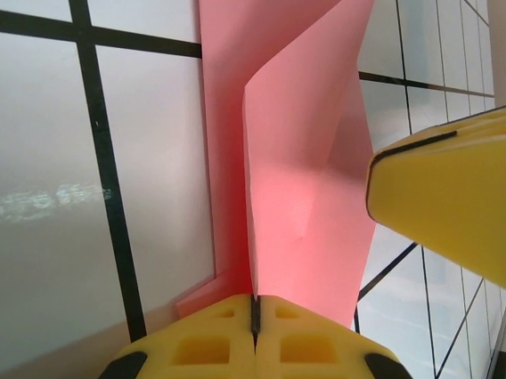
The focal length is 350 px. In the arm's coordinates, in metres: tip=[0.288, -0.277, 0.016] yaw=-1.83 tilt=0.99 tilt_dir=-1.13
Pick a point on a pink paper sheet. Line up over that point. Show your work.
Pink paper sheet: at (290, 151)
Going straight down, the gripper lands at: (231, 308)
Gap right in the image ≈ 0.023 m
Gap up in the image ≈ 0.047 m
Image right, in the arm's axes = (cos(yaw), sin(yaw)) = (cos(-1.83), sin(-1.83)) = (-0.256, -0.967)
Image up, in the arm's axes = (-sin(yaw), cos(yaw)) = (0.967, -0.256)
Move = gap right × image right + gap up × image up = 0.023 × (-0.256, -0.967) + 0.047 × (0.967, -0.256) = (0.040, -0.034) m
Target = tip + move = (0.288, -0.277) + (0.040, -0.034) = (0.328, -0.311) m
Distance to move = √(0.040² + (-0.034)²) = 0.052 m
Already lined up (within 0.02 m)? 0.052 ≥ 0.02, so no
